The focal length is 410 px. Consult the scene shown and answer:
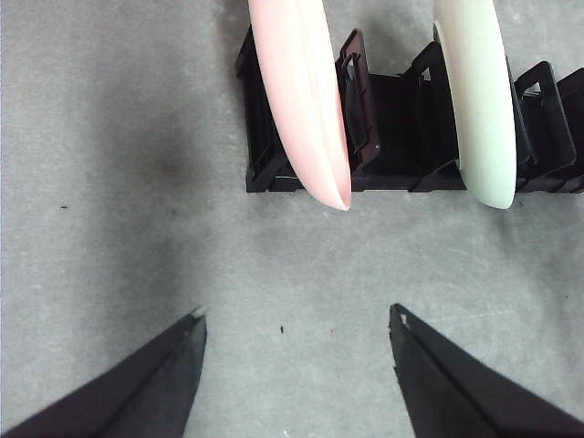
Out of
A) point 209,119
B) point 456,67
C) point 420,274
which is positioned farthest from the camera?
point 420,274

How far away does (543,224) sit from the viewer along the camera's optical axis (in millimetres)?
453

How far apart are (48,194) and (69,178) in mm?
18

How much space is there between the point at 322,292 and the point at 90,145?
213 millimetres

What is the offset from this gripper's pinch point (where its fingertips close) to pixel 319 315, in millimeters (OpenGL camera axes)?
(16, -49, -216)

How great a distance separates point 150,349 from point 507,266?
404 mm

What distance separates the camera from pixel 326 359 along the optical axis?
332mm

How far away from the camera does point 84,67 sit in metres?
0.325

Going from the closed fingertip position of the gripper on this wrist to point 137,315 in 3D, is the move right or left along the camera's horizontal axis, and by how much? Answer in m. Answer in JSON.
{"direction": "left", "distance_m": 0.115}

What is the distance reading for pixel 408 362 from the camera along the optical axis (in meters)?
0.104

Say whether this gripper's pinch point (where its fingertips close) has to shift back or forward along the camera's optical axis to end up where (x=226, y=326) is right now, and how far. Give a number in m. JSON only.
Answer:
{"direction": "forward", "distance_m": 0.189}

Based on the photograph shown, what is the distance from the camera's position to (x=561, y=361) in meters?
0.410

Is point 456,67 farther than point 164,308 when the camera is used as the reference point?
No

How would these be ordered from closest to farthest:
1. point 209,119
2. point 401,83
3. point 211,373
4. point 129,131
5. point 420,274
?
point 211,373 → point 129,131 → point 209,119 → point 420,274 → point 401,83

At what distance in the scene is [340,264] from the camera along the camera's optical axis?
0.358 metres

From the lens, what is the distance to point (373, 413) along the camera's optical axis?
1.094 feet

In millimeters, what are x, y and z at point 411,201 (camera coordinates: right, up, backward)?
(109, 18, -401)

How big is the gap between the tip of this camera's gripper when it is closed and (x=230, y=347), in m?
0.204

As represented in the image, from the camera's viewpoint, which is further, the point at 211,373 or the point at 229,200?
the point at 229,200

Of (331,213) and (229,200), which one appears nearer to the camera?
(229,200)

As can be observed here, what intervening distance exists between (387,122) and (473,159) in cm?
11.8

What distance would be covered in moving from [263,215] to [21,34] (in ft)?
0.755

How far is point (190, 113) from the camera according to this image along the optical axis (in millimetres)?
346

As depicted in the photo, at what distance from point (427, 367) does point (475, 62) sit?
238 mm

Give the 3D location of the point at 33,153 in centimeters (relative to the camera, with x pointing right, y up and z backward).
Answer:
(-18.9, 4.7, -29.6)

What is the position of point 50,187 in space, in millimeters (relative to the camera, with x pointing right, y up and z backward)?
(-175, 23, -294)

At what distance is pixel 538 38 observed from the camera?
540mm
